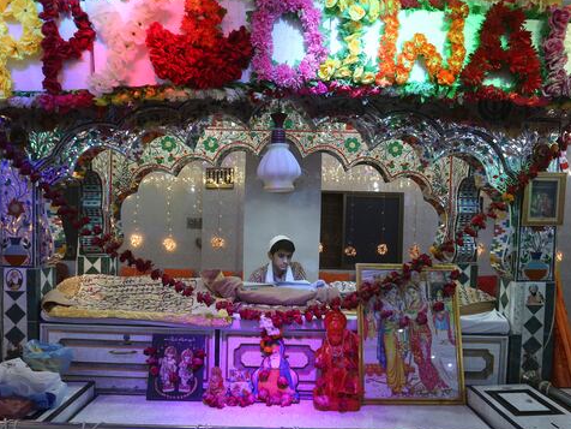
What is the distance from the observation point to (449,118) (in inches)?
147

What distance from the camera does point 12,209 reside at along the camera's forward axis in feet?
12.0

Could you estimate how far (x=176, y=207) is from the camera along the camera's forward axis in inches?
400

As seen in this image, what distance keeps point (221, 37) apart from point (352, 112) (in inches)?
42.6

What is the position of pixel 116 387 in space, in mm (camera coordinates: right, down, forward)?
(-1242, 1274, 3575)

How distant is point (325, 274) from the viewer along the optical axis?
9627mm

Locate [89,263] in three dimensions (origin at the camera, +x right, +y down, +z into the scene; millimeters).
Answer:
(-2819, 714, 7083)

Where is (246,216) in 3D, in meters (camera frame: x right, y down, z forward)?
(-0.52, 0.04, 6.65)

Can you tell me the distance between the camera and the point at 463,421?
10.5 ft

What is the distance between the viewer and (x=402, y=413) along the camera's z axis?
131 inches

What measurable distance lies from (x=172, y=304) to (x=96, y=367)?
823 millimetres

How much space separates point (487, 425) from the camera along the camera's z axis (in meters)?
3.12

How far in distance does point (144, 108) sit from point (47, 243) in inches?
50.6

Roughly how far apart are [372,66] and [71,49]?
1885 mm

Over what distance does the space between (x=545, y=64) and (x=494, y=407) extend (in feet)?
7.38

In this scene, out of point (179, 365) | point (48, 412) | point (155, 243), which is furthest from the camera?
point (155, 243)

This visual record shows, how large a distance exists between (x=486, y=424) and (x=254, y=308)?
178 centimetres

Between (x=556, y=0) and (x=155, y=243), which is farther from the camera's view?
(x=155, y=243)

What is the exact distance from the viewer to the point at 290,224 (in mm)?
6659

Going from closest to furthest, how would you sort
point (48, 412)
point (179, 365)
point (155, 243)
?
point (48, 412) < point (179, 365) < point (155, 243)

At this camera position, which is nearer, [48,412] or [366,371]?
[48,412]

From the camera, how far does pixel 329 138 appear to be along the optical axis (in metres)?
7.02
